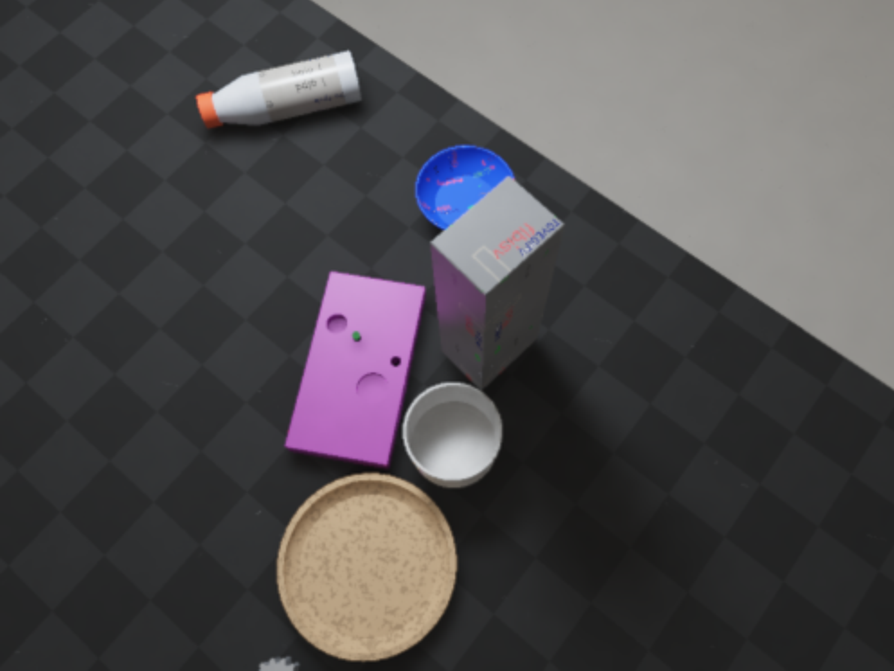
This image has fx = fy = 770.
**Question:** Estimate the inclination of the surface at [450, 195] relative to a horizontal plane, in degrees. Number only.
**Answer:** 0

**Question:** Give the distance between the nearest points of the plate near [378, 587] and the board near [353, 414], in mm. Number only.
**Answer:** 7

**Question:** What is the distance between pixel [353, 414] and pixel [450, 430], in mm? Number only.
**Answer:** 79

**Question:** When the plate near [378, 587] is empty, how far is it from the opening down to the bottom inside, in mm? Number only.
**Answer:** 10

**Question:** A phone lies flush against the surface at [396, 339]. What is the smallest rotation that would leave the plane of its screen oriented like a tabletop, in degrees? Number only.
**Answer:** 0

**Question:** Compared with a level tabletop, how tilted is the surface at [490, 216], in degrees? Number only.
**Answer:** 0

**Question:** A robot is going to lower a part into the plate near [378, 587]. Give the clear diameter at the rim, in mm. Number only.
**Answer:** 125

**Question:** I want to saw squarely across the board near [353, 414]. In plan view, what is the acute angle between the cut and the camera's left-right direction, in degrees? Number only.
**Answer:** 15

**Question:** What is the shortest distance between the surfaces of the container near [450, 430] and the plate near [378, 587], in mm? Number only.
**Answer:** 11

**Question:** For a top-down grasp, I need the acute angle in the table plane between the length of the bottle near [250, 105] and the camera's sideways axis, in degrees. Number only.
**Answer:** 15

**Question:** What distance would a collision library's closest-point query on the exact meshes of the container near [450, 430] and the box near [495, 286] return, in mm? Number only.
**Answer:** 13

